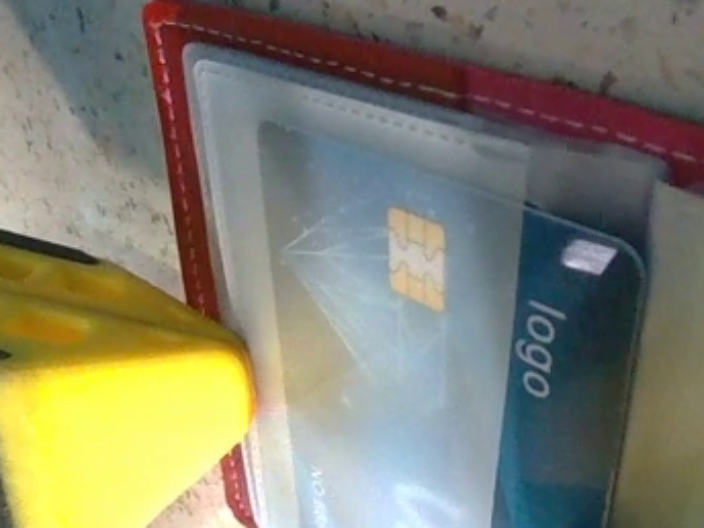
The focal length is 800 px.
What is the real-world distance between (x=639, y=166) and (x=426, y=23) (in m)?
0.032

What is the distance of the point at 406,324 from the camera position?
9.7 centimetres

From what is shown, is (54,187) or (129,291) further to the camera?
(54,187)

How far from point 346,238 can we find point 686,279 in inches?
1.75

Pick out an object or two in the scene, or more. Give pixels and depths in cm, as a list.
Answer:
- blue card (565, 396): 8.2 cm
- chip (418, 258): 9.1 cm

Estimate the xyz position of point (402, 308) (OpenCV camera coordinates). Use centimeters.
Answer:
(0.6, 0.5, 9.6)

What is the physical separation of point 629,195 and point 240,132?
2.29 inches

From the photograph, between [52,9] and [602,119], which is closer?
[602,119]

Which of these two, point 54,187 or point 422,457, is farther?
point 54,187

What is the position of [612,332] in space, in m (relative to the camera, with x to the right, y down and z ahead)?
(0.025, 0.007, 0.075)

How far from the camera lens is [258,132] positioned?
0.107m

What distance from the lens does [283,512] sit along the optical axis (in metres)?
0.142

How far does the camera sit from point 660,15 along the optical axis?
6.7 centimetres

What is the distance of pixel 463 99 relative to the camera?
84mm

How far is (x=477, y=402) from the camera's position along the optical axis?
0.092 metres

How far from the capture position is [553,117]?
0.076m

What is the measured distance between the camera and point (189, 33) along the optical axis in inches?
4.64
